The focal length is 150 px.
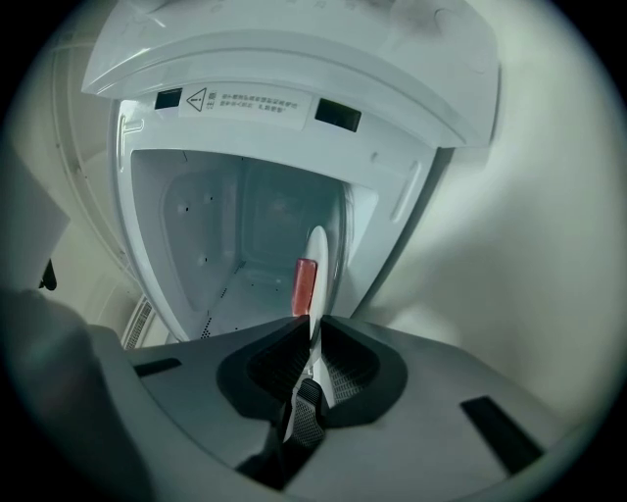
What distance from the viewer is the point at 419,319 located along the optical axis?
0.086 meters

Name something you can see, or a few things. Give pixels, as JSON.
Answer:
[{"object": "plate", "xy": [315, 257]}]

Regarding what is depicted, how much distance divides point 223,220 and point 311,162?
0.952 feet

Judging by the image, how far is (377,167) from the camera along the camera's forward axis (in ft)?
0.246

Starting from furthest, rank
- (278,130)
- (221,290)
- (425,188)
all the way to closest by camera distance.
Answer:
(221,290) → (425,188) → (278,130)

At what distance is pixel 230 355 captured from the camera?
0.168ft

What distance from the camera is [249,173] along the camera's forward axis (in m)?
0.279

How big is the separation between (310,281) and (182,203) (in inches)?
7.20

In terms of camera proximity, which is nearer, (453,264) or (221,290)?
(453,264)

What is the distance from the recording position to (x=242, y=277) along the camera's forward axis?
36.0 cm

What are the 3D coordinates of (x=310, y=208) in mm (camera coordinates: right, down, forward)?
(-14, -87, 337)

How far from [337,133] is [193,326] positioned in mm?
296

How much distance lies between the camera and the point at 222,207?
26.9 cm

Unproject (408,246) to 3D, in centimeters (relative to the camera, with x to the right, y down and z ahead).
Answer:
(7.7, 0.1, 11.3)

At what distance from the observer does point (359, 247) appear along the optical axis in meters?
0.102

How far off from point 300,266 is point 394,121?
141 millimetres

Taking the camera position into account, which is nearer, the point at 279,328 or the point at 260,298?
the point at 279,328

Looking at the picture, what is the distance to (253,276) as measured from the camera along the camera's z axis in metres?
0.378
